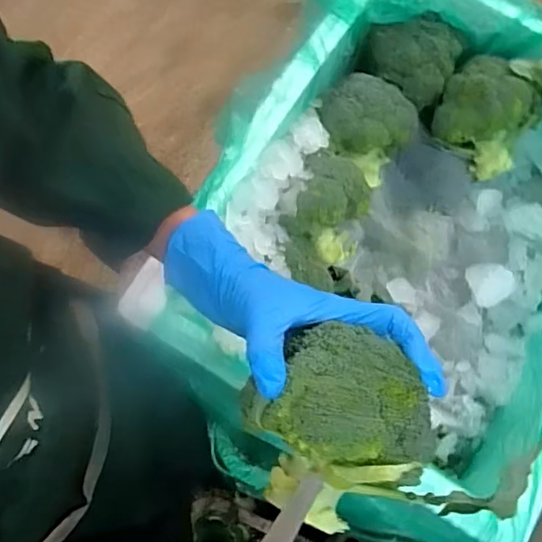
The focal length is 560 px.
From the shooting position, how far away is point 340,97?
636mm

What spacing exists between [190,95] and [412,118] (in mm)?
1151

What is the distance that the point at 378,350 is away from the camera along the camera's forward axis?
1.023 ft

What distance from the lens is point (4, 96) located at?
1.115 feet

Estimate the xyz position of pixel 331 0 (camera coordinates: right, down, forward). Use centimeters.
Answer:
(6.9, -29.0, 65.1)

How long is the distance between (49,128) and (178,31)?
60.42 inches

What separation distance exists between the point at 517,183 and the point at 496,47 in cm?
16.7

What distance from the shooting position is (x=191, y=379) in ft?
1.84

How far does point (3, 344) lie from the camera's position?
30.1cm

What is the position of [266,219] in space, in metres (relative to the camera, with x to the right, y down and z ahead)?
(-0.003, -0.048, 0.580)

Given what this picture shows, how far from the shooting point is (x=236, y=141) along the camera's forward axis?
568 millimetres

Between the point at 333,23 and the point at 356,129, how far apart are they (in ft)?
0.38

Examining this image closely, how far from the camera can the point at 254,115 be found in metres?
0.58

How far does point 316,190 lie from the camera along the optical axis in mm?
579

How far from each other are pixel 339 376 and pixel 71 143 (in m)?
0.22

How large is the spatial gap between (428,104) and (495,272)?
21.7 cm

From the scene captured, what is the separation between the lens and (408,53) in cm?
65.6

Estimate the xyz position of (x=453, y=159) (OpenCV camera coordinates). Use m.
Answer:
(0.232, -0.135, 0.715)
